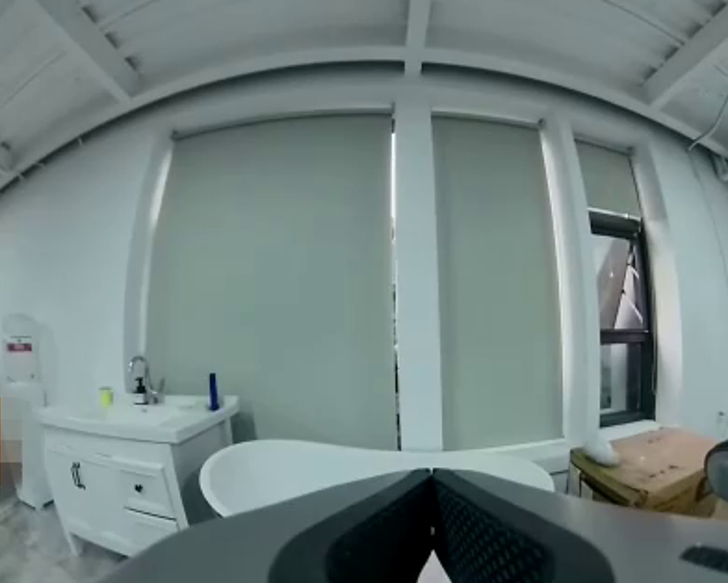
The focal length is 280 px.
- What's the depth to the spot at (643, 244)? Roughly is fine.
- 147 centimeters.
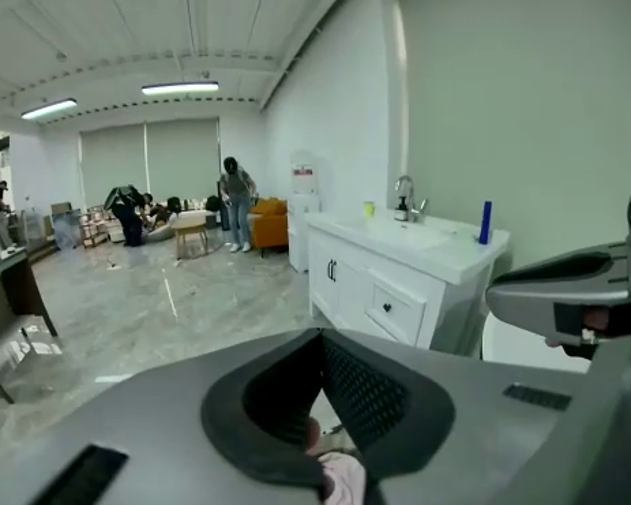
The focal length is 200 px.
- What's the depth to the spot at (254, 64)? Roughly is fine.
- 233 centimeters.
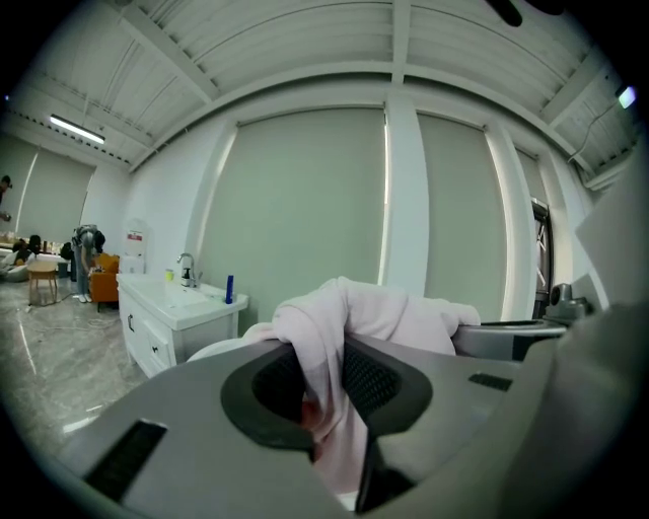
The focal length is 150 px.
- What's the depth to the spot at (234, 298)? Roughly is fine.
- 91 centimeters.
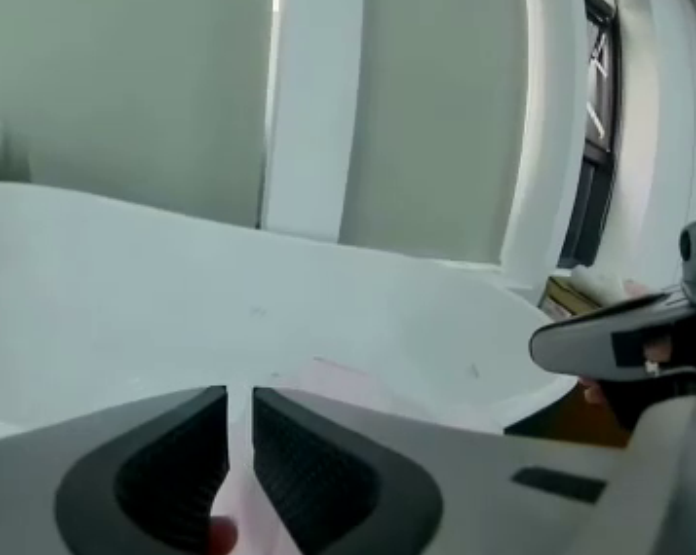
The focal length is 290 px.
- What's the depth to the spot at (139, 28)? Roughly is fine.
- 53 centimeters.
